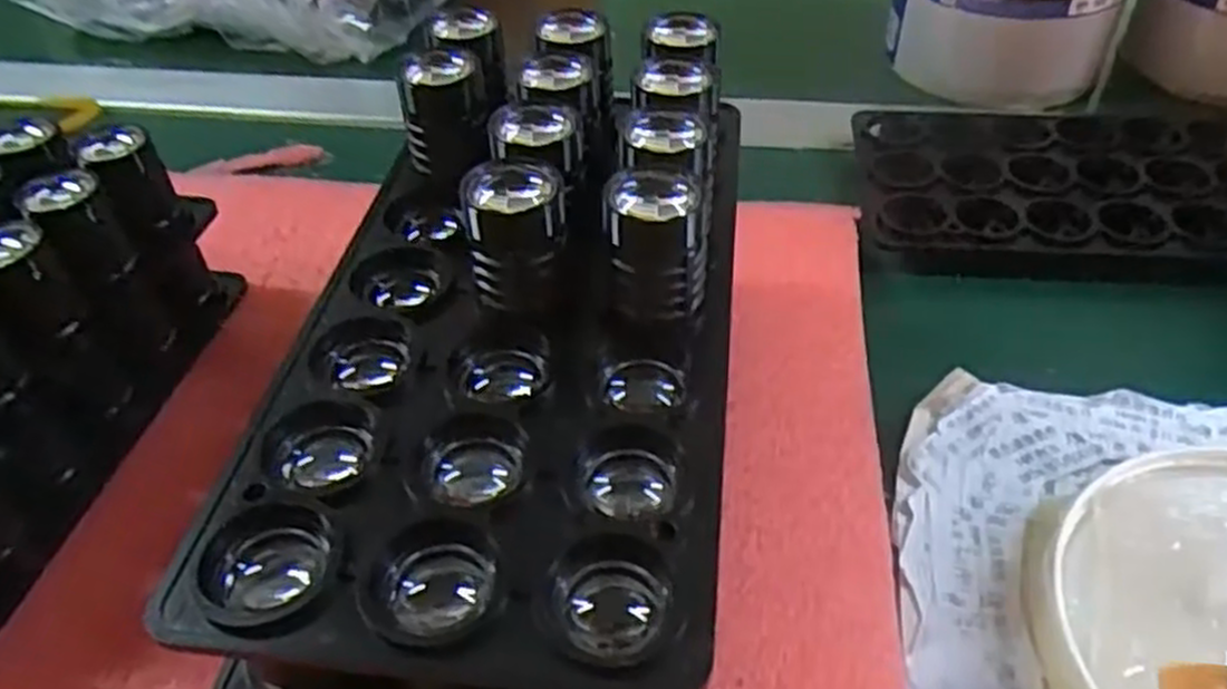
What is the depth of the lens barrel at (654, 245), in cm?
20.3
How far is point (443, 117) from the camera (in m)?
0.236
